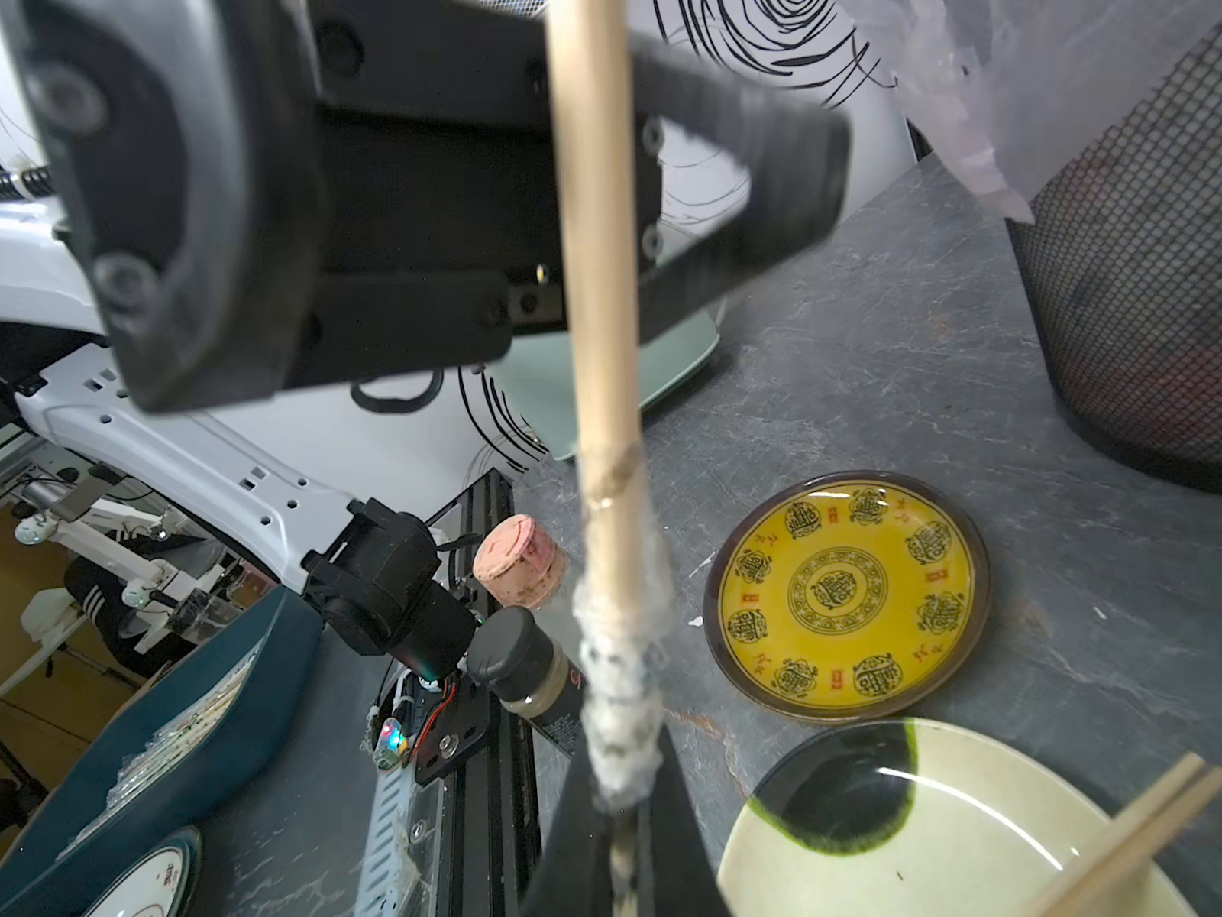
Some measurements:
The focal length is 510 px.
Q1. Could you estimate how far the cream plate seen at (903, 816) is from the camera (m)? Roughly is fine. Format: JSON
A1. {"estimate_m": 0.20}

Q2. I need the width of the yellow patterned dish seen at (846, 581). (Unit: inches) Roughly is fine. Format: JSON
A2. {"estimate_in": 6}

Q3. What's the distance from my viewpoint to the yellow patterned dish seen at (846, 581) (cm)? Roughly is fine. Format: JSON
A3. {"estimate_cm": 29}

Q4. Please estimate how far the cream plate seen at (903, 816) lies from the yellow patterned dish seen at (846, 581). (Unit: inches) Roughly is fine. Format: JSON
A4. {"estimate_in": 4}

